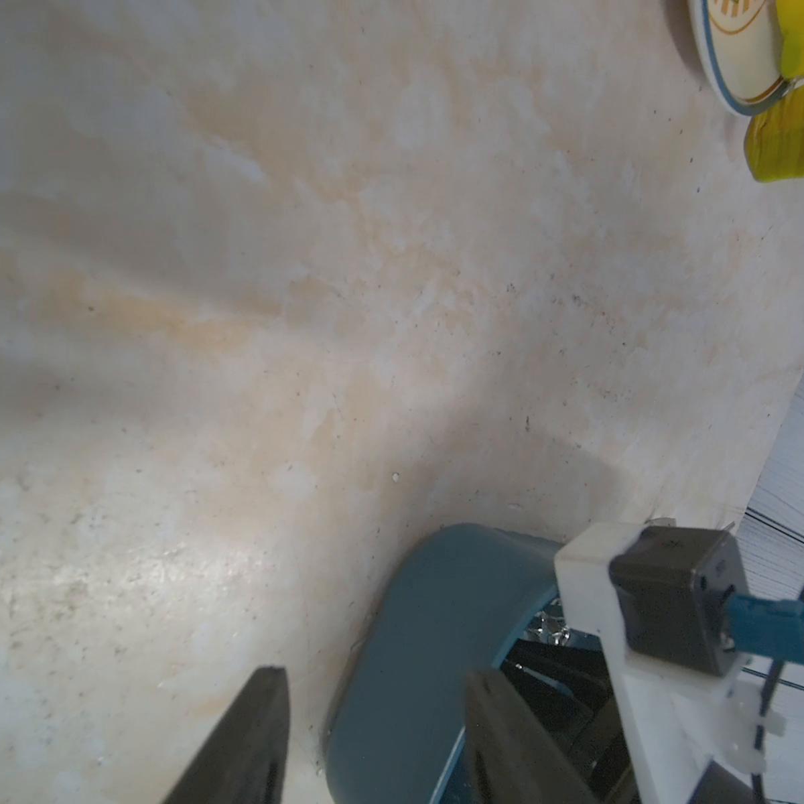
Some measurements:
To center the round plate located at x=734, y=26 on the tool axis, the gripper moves 191 mm to the right and 152 mm up.
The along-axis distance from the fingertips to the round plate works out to 226 mm.
